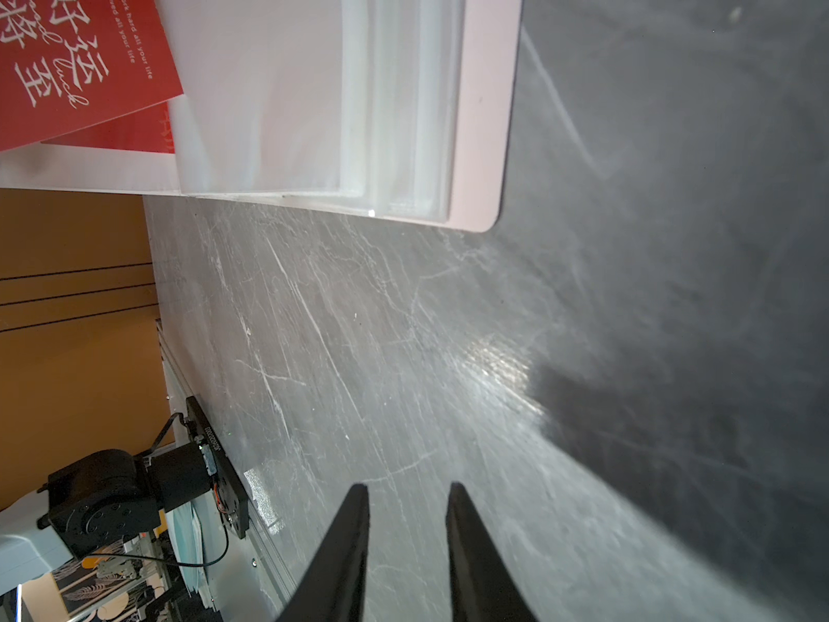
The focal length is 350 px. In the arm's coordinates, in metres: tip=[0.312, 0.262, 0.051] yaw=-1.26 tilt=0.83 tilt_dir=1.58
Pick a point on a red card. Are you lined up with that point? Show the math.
Red card: at (72, 63)
Going straight down, the gripper lands at: (489, 439)
Gap right in the picture ≈ -0.247 m
Gap up in the picture ≈ 0.151 m
Picture right, in the arm's axes = (cos(yaw), sin(yaw)) = (cos(-1.26), sin(-1.26)) = (0.306, -0.952)
Picture up, in the arm's axes = (-sin(yaw), cos(yaw)) = (0.952, 0.306)
Move = gap right × picture right + gap up × picture up = -0.247 × (0.306, -0.952) + 0.151 × (0.952, 0.306) = (0.068, 0.281) m
New position = tip + move = (0.312, 0.262) + (0.068, 0.281) = (0.380, 0.543) m
Distance to move = √(0.068² + 0.281²) = 0.289 m
Lined up (within 0.02 m)? 0.289 ≥ 0.02, so no
